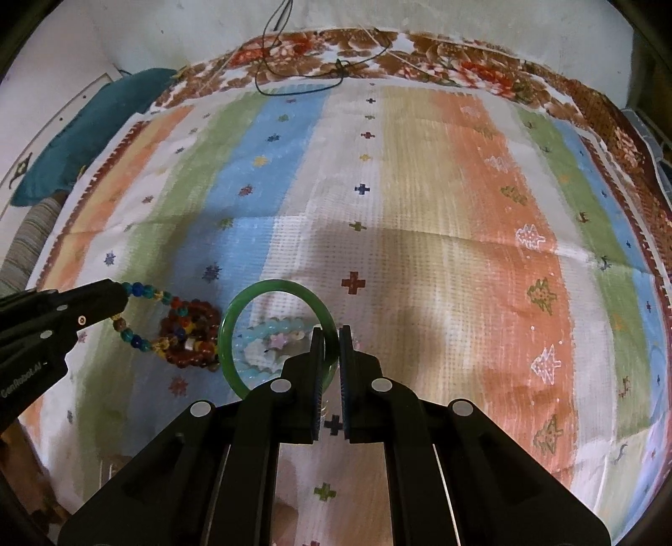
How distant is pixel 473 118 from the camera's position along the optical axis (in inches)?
13.60

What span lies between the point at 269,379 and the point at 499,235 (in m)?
0.255

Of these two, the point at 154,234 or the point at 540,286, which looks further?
the point at 154,234

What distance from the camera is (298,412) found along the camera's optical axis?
71 mm

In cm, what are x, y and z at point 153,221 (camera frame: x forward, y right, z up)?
(28.5, -25.0, 7.3)

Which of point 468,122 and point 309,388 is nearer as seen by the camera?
point 309,388

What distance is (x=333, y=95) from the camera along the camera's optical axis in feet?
1.311

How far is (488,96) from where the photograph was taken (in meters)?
0.391

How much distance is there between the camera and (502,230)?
23.0 cm

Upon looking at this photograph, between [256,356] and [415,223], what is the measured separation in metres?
0.189

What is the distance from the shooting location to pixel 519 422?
0.145 metres

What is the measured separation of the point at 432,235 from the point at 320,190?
12.9 cm

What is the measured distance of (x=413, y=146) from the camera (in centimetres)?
30.4

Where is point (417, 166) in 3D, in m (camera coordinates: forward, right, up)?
(0.284, 0.099, 0.132)

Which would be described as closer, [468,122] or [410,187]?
[410,187]

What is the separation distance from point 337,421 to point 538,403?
0.173m

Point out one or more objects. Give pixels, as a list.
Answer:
- green bangle (268, 287)
- dark red bead bracelet (193, 336)
- teal pillow (88, 130)

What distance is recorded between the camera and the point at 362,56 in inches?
18.88
